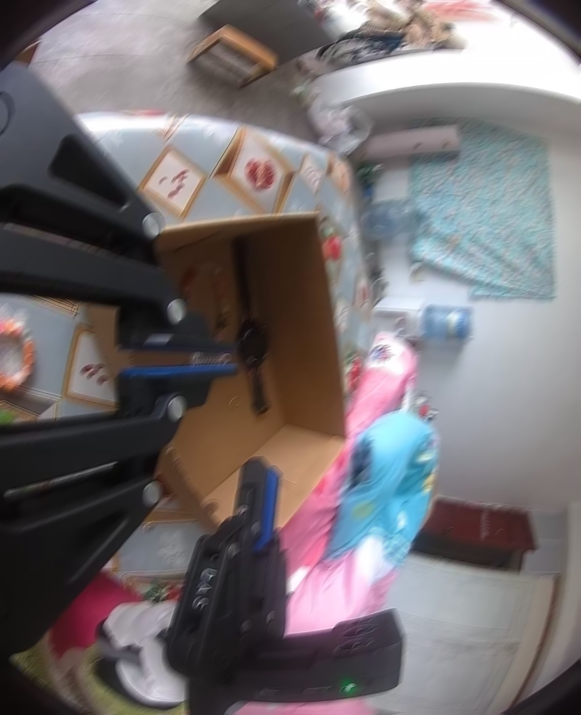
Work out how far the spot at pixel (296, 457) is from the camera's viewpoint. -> The camera is separated from the spot at pixel (296, 457) by 36.0 centimetres.
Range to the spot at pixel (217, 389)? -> The distance between the lens and the spot at pixel (217, 389) is 31.6 centimetres.
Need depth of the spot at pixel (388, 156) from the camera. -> From the lens, the spot at pixel (388, 156) is about 146.4 centimetres away.
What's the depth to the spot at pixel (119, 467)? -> Relative to the camera, the spot at pixel (119, 467) sits at a depth of 6.4 centimetres.
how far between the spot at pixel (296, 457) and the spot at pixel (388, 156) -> The real-world distance between the spot at pixel (296, 457) and the spot at pixel (388, 156) is approximately 202.3 centimetres.
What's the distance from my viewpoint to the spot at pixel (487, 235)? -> Looking through the camera, the spot at pixel (487, 235) is about 144.2 centimetres away.
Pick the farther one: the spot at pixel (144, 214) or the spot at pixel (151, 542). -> Of the spot at pixel (144, 214) and the spot at pixel (151, 542), the one with the larger depth is the spot at pixel (151, 542).
